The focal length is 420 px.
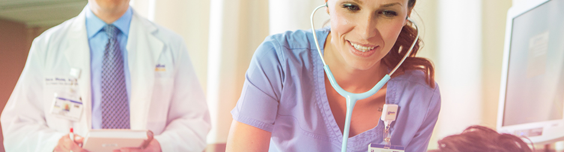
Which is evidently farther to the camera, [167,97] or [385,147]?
[167,97]

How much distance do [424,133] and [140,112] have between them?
81cm

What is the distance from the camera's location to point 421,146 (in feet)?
3.44

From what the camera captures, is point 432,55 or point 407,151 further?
point 432,55

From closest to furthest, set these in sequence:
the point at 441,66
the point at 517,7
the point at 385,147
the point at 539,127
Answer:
the point at 385,147
the point at 539,127
the point at 517,7
the point at 441,66

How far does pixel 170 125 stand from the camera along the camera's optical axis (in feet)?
4.27

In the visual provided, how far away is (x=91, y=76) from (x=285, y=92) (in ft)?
2.04

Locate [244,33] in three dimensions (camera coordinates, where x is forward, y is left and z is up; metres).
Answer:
(1.62, 0.15, 0.17)

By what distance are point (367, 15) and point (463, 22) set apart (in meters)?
1.04

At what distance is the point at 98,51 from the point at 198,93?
0.33m

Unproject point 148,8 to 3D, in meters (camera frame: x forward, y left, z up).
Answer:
(1.47, 0.47, 0.24)

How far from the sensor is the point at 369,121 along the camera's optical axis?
1022mm

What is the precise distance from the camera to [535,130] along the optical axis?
1178 millimetres

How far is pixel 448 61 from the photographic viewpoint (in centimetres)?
172

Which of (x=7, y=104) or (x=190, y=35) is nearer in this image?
(x=7, y=104)

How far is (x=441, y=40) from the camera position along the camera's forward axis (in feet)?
5.66

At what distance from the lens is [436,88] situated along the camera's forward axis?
1057 millimetres

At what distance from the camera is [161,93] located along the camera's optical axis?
1292 mm

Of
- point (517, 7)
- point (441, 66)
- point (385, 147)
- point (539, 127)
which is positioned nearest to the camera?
point (385, 147)

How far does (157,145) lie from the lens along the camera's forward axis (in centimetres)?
127

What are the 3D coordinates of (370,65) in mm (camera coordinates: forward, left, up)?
(907, -192, 23)

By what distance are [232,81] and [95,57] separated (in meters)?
0.52

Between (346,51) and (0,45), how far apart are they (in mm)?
1131
